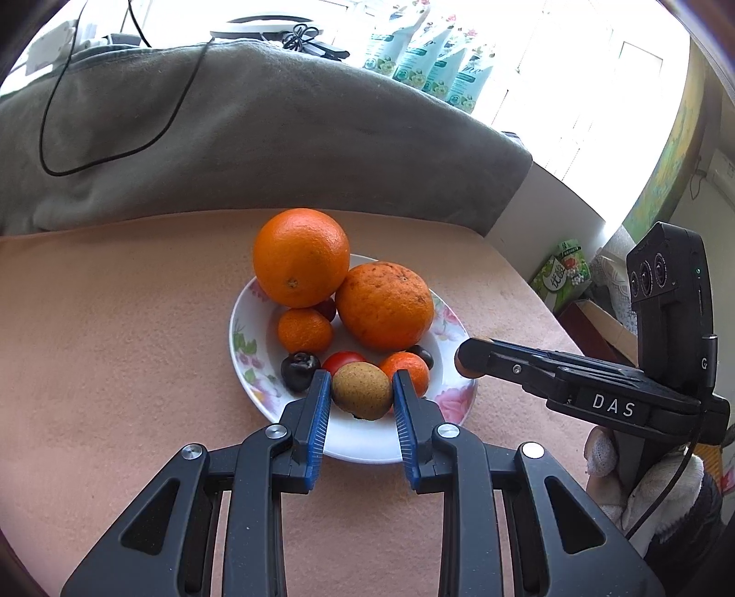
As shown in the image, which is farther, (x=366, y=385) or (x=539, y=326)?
(x=539, y=326)

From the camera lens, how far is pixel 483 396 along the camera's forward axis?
21.7 cm

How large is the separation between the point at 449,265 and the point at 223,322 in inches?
10.90

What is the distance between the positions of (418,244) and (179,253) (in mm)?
282

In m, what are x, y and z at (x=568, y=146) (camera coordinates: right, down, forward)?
(1.367, -1.054, 1.278)

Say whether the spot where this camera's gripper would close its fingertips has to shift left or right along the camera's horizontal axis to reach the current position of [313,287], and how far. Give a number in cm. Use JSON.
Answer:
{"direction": "left", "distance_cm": 2.9}

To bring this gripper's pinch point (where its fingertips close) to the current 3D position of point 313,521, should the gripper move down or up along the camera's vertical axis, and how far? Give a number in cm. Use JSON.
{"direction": "down", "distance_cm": 8.2}

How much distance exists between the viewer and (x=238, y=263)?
23.7cm

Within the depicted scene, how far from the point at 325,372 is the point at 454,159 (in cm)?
34.0

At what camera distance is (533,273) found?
709 millimetres

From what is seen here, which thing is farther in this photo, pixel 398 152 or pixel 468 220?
pixel 468 220

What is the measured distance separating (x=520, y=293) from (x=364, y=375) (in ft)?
1.156

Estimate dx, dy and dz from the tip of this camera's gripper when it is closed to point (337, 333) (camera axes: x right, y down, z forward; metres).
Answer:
(-0.018, -0.014, 0.080)

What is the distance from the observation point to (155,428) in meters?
0.123

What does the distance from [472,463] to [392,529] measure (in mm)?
107

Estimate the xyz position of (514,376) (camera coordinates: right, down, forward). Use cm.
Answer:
(8.3, 3.9, 13.4)

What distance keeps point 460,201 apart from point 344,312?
313 mm

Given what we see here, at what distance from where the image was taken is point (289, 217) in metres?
0.161

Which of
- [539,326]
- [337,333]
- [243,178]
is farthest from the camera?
[539,326]

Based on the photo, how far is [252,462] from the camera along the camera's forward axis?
63 millimetres

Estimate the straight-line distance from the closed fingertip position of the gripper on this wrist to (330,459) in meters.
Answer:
0.062

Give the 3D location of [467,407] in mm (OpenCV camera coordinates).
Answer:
(70, 67, 169)

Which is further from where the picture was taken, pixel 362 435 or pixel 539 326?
pixel 539 326

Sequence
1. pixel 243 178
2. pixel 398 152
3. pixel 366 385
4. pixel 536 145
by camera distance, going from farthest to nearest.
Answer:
1. pixel 536 145
2. pixel 398 152
3. pixel 243 178
4. pixel 366 385

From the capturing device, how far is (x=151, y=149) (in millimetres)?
172

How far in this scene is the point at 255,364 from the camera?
0.506 feet

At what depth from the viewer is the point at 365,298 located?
0.182 metres
